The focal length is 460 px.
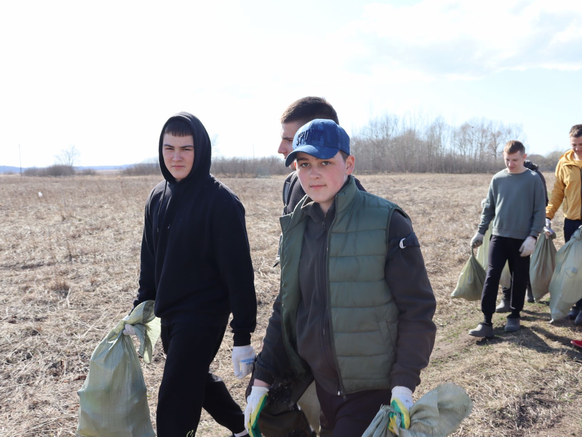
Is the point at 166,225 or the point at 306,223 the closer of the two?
the point at 306,223

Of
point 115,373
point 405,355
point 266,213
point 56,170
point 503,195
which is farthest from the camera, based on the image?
point 56,170

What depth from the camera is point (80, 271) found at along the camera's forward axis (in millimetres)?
7323

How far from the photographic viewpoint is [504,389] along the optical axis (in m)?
3.64

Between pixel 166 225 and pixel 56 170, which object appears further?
pixel 56 170

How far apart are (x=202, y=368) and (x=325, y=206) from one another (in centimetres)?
115

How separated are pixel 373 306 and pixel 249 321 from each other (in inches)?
34.6

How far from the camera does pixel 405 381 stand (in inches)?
69.4

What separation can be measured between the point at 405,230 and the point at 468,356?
10.1ft

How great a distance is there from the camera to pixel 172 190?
275 centimetres

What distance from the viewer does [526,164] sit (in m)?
5.73

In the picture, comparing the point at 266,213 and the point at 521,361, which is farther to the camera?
the point at 266,213

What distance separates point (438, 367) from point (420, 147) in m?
59.1

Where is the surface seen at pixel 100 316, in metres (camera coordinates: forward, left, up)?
(5.47, 2.25, -1.16)

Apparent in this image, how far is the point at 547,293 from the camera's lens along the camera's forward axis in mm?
6151

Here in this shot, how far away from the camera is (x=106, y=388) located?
256cm

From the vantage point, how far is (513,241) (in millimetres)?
4851

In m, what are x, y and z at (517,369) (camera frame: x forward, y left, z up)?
(3.98, -1.93, -1.29)

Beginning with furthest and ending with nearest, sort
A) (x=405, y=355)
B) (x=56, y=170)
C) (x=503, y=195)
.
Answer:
(x=56, y=170) → (x=503, y=195) → (x=405, y=355)

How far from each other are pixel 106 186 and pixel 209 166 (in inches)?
970

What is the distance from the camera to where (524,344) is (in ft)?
15.0

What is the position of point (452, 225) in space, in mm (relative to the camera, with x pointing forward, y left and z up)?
(11486, -3986, -180)

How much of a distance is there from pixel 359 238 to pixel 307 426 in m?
1.05
